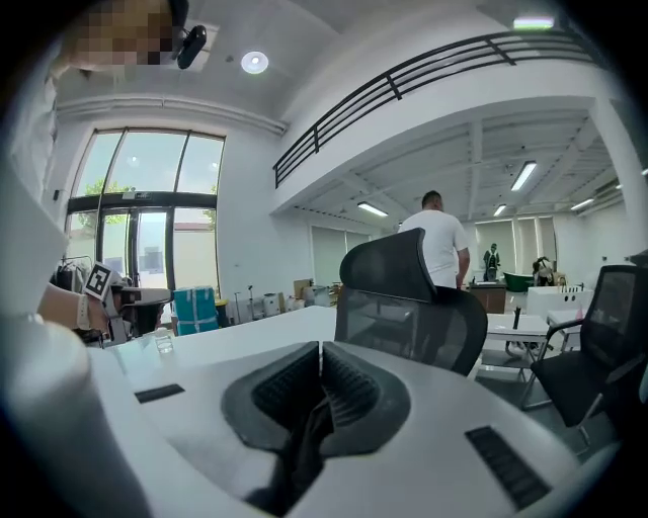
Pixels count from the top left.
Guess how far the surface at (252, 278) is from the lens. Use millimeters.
3042 millimeters.
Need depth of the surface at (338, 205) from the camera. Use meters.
3.75 meters.
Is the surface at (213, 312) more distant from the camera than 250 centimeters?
No.
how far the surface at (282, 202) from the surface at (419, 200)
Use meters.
3.24 meters.
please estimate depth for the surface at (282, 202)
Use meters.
2.79 meters.
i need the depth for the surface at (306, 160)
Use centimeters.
248 centimeters.
